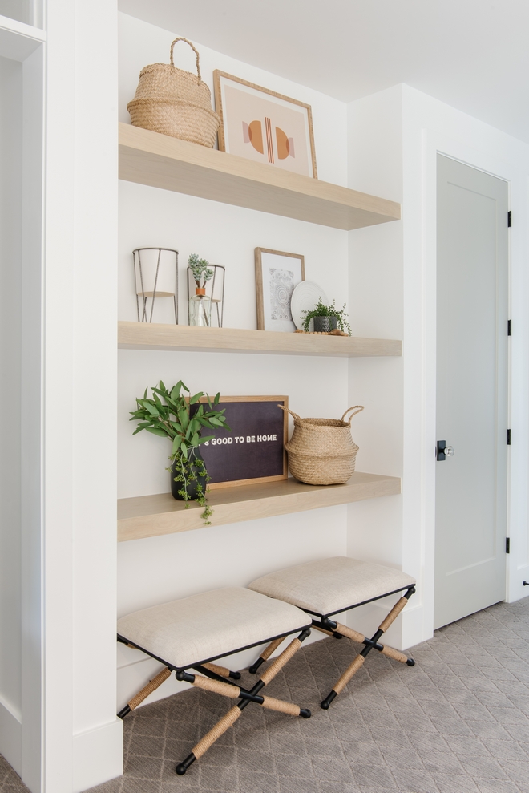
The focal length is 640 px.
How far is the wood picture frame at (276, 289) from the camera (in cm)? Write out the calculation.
Edges: (279, 251), (279, 331)
True span ≈ 34.6 cm
Apparent span = 331 − 251 = 80 px
Depth = focal length × true span / apparent span = 640 × 34.6 / 80 = 276.8 cm
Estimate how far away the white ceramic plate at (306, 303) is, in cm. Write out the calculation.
Edges: (322, 289), (293, 321)
True span ≈ 19.3 cm
Apparent span = √((322 − 293)² + (321 − 289)²) = 43 px
Depth = focal length × true span / apparent span = 640 × 19.3 / 43 = 287.3 cm
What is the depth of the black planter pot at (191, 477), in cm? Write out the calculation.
Edges: (195, 448), (195, 500)
True span ≈ 18.6 cm
Apparent span = 500 − 448 = 52 px
Depth = focal length × true span / apparent span = 640 × 18.6 / 52 = 228.9 cm
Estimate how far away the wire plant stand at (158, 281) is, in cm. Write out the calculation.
Edges: (150, 247), (150, 322)
True span ≈ 26.6 cm
Apparent span = 322 − 247 = 75 px
Depth = focal length × true span / apparent span = 640 × 26.6 / 75 = 227.0 cm
